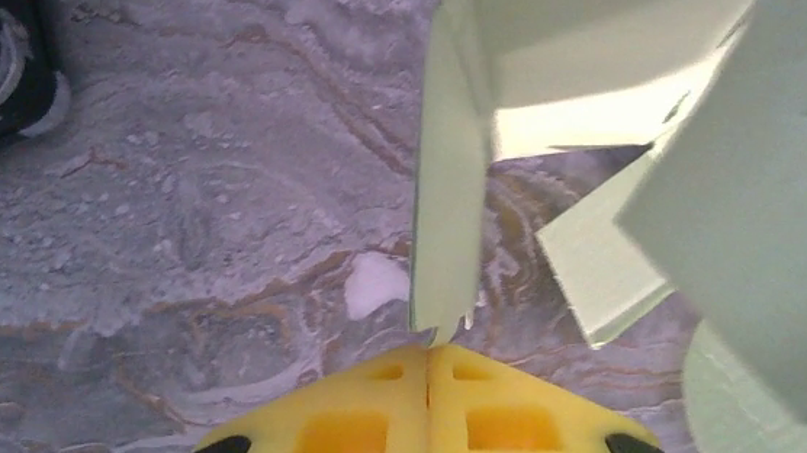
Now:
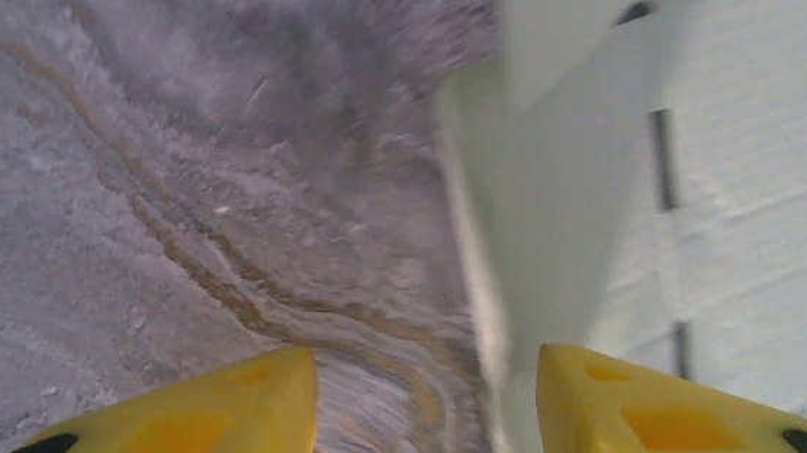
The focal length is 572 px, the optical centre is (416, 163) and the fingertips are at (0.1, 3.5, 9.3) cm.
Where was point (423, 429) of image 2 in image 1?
[510, 239]
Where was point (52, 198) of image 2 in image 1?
[297, 107]
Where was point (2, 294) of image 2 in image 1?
[273, 155]
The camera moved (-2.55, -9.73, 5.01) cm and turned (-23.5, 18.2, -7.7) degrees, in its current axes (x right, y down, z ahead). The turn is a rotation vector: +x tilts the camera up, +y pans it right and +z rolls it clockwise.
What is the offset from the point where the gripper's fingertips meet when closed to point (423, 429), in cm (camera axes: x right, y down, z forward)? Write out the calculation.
Match in image 1: (510, 239)
Lens distortion: small
Corrected for the turn = (510, 239) rotated by (23.5, -18.2, 7.7) degrees = (330, -2)
Disparity in y = -2 - 429 = -431 px
Pixels from centre = -2 - 163 = -165 px
Depth = (focal length * move down - pixels from centre * move ahead) / disparity = (572 * (-9.73) - (-165) * 5.01) / (-431) = (-5565.56 - (-826.65)) / (-431) = -4738.91 / (-431) = 11.0 cm
Right of the camera = (x - centre x) * depth / focal length = (423 - 416) * 11.0 / 572 = 0.1 cm
Down from the camera = (y - centre y) * depth / focal length = (429 - 163) * 11.0 / 572 = 5.1 cm
Offset = (right, down, depth) - fingertips = (0.1, 5.1, 11.0) - (0.1, 3.5, 9.3) = (0.0, 1.6, 1.7) cm
Between the fingers? no
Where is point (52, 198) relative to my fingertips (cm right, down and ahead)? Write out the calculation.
Match in image 1: (297, 107)
Lens distortion: small
Corrected for the turn = (297, 107) rotated by (23.5, -18.2, 7.7) degrees = (77, -222)
Disparity in y = -222 - 198 = -420 px
Pixels from centre = -222 - 163 = -385 px
Depth = (focal length * move down - pixels from centre * move ahead) / disparity = (572 * (-9.73) - (-385) * 5.01) / (-420) = (-5565.56 - (-1928.85)) / (-420) = -3636.71 / (-420) = 8.7 cm
Right of the camera = (x - centre x) * depth / focal length = (52 - 416) * 8.7 / 572 = -5.5 cm
Down from the camera = (y - centre y) * depth / focal length = (198 - 163) * 8.7 / 572 = 0.5 cm
Offset = (right, down, depth) - fingertips = (-5.5, 0.5, 8.7) - (0.1, 3.5, 9.3) = (-5.6, -3.0, -0.6) cm
Between the fingers? no
